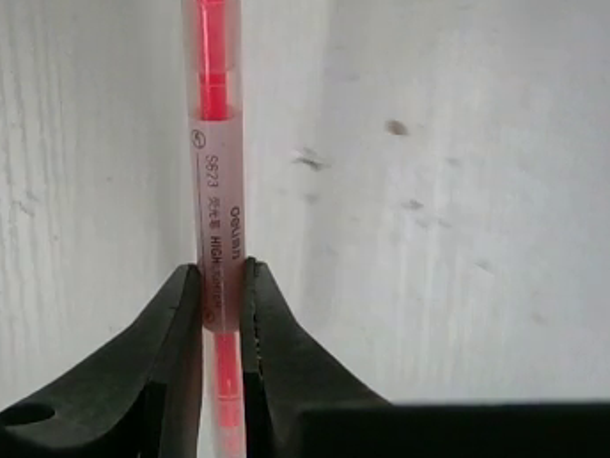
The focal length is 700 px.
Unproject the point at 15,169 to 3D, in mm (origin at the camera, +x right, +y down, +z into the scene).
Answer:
(-89, -18, 209)

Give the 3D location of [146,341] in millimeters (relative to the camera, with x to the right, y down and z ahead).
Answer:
(-23, 16, 99)

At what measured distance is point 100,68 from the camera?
0.655 ft

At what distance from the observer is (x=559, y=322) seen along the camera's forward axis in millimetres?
237

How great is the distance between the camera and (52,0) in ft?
0.63

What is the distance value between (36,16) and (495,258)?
0.16 metres

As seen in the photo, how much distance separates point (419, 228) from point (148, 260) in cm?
8.6

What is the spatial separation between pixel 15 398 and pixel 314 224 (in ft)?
0.39

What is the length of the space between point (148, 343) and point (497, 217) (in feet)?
0.49

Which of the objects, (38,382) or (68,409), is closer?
(68,409)

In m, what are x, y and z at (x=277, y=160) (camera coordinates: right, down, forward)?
(-0.009, -0.021, 0.212)

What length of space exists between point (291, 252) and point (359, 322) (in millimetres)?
33

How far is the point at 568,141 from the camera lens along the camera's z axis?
0.22 meters

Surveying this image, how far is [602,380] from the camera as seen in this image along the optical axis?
24.5cm

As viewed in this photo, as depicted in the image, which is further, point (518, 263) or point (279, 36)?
point (518, 263)

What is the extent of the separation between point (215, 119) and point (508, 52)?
0.11m

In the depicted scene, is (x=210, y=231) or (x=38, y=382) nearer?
(x=210, y=231)

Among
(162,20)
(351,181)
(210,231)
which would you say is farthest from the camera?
(351,181)

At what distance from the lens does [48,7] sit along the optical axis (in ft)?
0.63

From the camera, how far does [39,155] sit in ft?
0.68

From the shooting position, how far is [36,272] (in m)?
0.22

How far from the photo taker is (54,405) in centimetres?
7.6

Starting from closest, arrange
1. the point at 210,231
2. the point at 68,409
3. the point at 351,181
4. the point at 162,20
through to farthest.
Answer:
1. the point at 68,409
2. the point at 210,231
3. the point at 162,20
4. the point at 351,181
